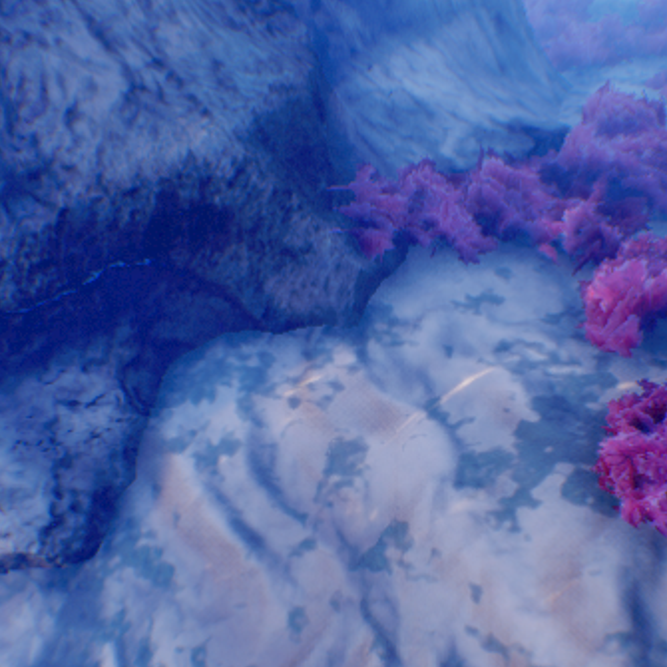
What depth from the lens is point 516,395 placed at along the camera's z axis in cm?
465

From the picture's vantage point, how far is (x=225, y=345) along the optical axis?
19.5 ft

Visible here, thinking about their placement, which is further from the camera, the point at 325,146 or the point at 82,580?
the point at 325,146

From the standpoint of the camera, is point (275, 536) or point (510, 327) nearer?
point (275, 536)

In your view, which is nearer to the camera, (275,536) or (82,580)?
(275,536)

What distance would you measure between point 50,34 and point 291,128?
173 cm

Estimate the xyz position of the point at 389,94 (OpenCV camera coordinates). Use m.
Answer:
(0.69, -2.67, 7.80)

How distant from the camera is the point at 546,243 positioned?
6.00 meters

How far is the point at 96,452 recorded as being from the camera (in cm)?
540

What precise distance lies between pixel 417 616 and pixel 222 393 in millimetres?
2730

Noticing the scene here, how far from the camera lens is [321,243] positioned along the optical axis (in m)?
5.57

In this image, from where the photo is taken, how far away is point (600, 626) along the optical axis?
3105mm

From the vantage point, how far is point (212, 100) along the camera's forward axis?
16.4ft

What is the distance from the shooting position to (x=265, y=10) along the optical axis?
5911 millimetres

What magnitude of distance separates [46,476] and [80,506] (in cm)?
35

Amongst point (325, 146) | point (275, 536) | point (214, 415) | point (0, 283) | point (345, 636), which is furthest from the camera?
point (325, 146)

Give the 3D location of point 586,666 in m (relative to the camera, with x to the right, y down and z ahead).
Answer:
(1.32, 1.74, 3.00)

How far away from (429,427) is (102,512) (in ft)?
9.16

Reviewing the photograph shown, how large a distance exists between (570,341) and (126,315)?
12.5 ft

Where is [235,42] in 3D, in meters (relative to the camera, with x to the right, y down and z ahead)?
(-0.69, -2.10, 5.22)

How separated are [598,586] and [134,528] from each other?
362 centimetres

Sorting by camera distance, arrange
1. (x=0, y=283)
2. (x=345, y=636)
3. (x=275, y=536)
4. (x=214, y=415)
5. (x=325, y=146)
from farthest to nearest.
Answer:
(x=325, y=146) → (x=214, y=415) → (x=0, y=283) → (x=275, y=536) → (x=345, y=636)

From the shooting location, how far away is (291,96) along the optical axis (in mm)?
5377
